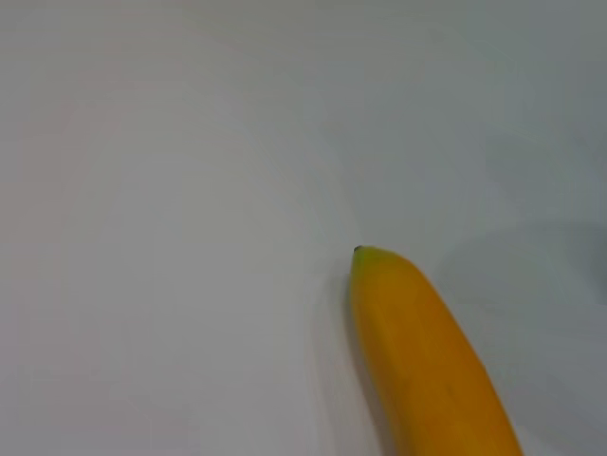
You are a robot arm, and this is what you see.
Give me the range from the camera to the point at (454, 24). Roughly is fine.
39 centimeters
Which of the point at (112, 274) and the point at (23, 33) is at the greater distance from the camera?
The point at (23, 33)
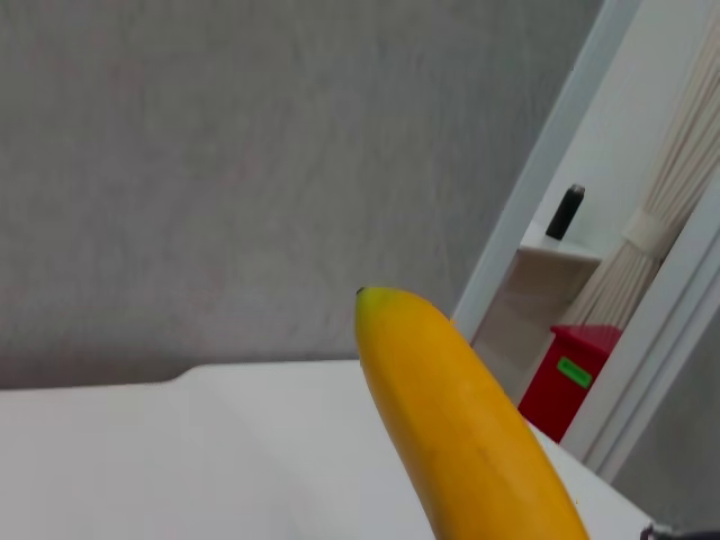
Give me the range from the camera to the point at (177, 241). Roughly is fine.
53 centimeters
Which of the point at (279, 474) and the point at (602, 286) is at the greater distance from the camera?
The point at (602, 286)
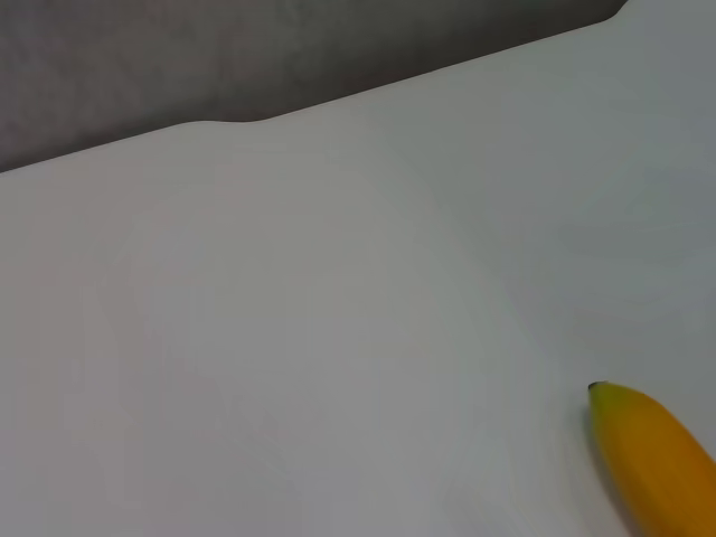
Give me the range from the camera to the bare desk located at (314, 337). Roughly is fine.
34 centimeters
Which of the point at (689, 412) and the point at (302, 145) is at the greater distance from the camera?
The point at (302, 145)
